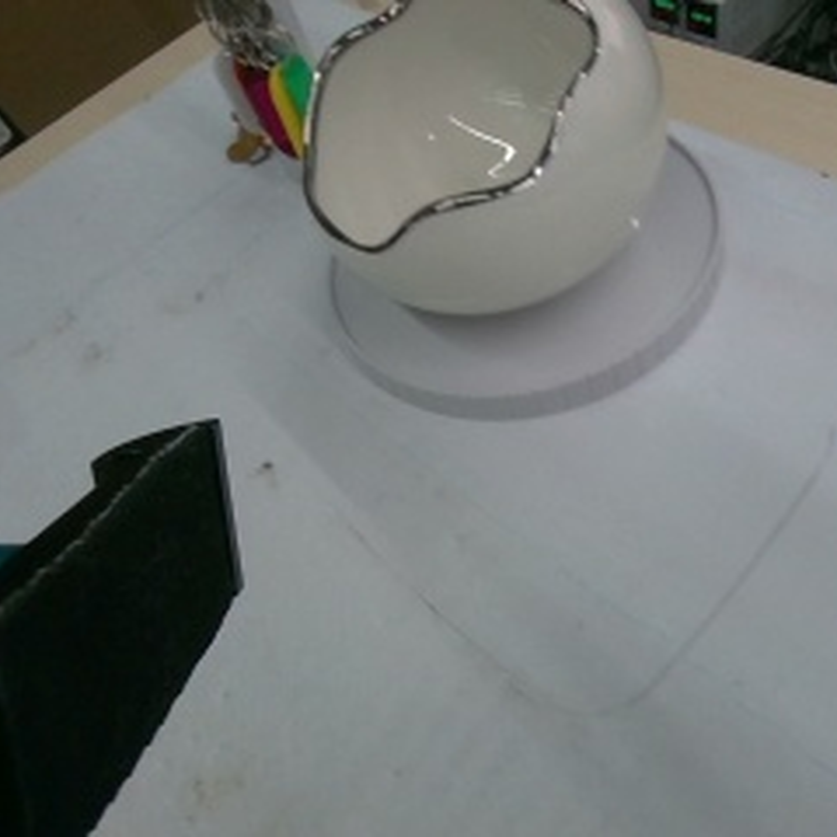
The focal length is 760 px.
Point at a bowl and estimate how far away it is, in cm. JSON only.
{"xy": [479, 148], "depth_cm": 32.7}
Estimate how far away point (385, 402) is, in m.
0.303
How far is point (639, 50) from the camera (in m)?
0.239
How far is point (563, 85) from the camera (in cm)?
29.1
